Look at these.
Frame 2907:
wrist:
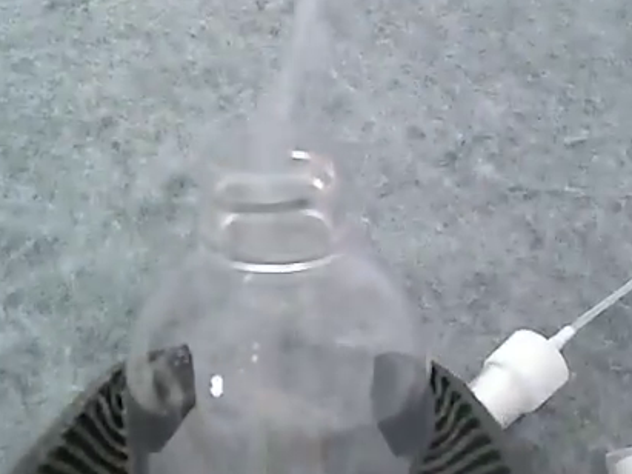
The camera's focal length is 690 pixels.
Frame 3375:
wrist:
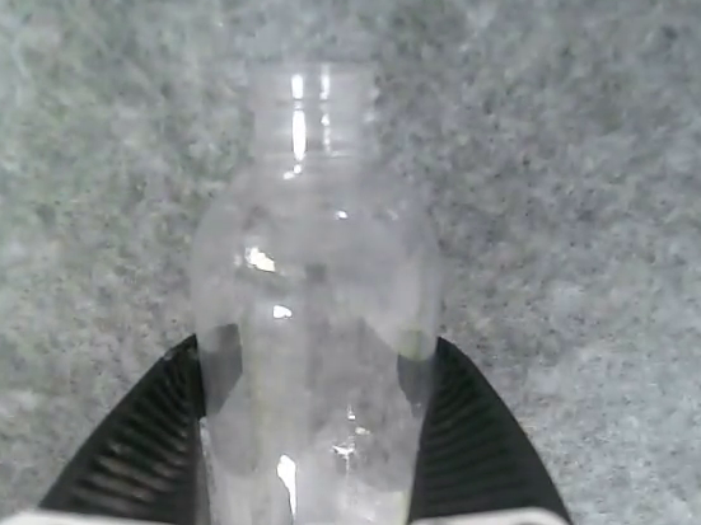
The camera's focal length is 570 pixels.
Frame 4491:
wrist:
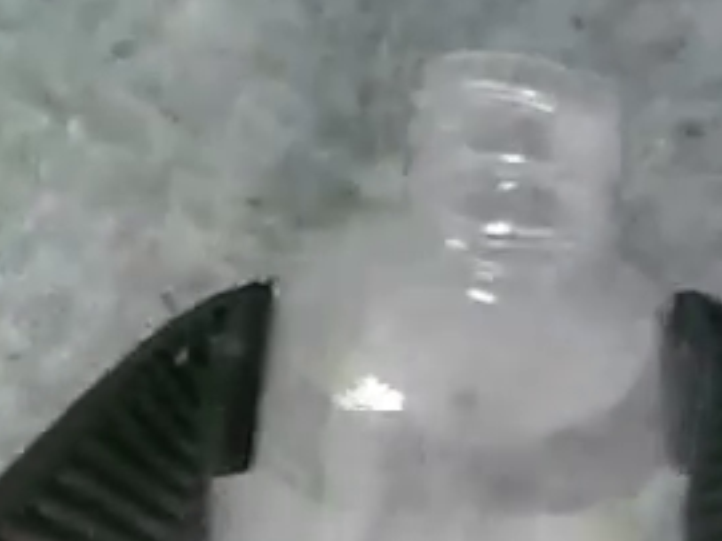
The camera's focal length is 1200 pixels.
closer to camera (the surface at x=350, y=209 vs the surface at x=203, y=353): The surface at x=203, y=353.
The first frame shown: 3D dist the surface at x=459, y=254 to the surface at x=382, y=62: 9.4 centimeters.
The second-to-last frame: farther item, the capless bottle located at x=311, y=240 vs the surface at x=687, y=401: The surface at x=687, y=401.
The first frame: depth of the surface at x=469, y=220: 26.6 centimeters.
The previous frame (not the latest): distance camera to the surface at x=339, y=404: 13.0 centimeters.
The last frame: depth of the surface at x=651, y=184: 15.2 centimeters.
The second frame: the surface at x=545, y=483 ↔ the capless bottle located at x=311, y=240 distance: 6.2 centimeters.
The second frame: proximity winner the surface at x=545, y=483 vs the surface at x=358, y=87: The surface at x=545, y=483.
